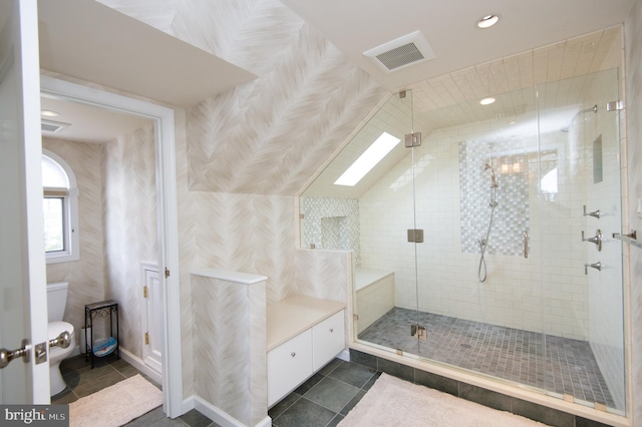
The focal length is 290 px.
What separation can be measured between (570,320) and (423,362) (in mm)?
1202

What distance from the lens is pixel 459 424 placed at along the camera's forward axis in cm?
182

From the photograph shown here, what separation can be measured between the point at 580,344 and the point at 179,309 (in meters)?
3.03

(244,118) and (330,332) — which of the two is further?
(330,332)

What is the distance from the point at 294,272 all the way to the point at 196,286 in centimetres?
115

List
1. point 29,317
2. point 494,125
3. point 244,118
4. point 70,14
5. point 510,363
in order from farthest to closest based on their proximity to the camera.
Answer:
point 494,125, point 510,363, point 244,118, point 70,14, point 29,317

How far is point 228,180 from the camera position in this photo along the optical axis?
2.29 m

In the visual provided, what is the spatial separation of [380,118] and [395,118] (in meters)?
0.14

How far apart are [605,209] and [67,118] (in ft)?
13.2

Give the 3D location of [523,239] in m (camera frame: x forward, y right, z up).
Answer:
(2.76, 1.94, -0.25)

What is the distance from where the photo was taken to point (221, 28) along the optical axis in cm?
137

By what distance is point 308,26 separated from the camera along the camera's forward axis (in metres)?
1.58

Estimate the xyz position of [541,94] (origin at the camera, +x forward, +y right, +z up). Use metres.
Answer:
(2.29, 1.76, 0.95)

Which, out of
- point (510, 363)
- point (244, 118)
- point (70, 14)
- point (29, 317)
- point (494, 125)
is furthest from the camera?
point (494, 125)

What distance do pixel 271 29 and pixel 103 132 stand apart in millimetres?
2210

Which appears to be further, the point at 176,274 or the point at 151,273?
the point at 151,273

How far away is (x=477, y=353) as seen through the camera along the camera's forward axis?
8.05 ft

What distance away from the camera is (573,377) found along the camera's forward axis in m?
2.01

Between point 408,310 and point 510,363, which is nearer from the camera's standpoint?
point 510,363

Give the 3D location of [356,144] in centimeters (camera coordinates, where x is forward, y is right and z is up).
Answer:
(284, 35, 68)

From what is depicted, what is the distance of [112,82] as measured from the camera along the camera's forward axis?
171cm

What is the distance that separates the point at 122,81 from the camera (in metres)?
1.70

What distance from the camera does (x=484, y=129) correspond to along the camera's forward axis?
9.25ft
